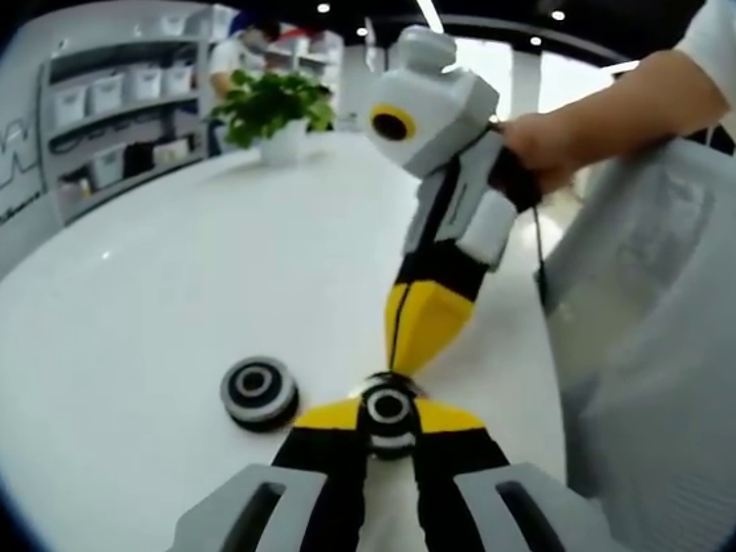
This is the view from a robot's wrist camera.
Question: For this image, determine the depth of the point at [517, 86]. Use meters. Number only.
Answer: 3.534

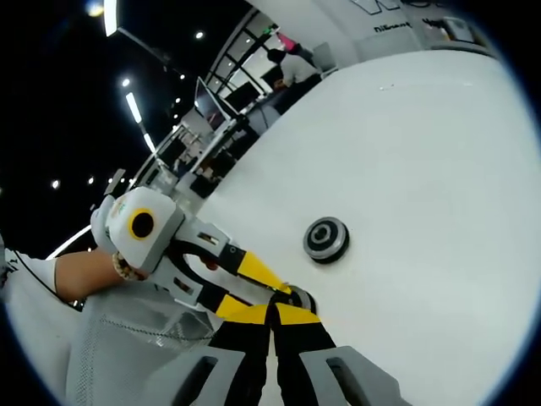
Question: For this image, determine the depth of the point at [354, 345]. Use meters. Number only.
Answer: 0.093

